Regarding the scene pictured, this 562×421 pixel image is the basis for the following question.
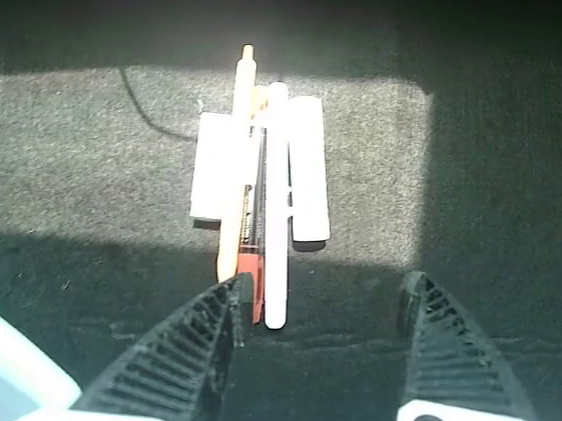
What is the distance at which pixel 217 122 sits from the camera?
0.276 metres

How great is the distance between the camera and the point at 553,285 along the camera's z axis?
0.875 feet

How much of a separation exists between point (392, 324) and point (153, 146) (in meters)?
0.176

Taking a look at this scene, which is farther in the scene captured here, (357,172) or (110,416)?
(357,172)

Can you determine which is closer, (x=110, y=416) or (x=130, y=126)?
(x=110, y=416)

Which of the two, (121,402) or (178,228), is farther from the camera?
(178,228)

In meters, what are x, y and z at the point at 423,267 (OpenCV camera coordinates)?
(0.083, 0.033, 0.267)

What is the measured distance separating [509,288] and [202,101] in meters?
0.212

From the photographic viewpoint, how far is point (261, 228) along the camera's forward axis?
0.267 meters

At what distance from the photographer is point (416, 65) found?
0.933ft

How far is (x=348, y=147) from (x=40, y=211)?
188 millimetres

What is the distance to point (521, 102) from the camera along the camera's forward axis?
282 millimetres

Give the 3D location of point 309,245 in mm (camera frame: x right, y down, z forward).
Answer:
(17, 21, 268)

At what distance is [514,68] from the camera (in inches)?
11.23

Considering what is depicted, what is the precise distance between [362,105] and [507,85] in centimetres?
9.0

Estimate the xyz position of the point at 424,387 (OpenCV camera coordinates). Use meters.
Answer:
(0.027, 0.033, 0.086)

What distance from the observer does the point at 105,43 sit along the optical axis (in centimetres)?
28.2

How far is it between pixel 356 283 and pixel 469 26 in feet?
0.578

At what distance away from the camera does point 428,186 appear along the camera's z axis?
0.900ft

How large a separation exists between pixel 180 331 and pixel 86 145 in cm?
20.5

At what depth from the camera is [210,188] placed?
270 millimetres
